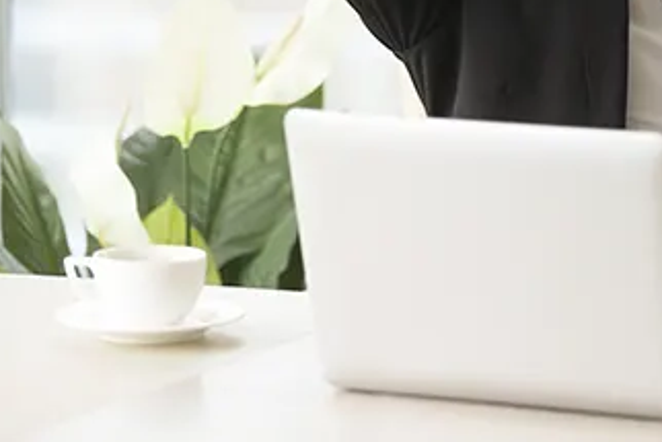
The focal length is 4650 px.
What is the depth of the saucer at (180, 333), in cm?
386.9
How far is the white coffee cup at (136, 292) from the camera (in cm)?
387.9
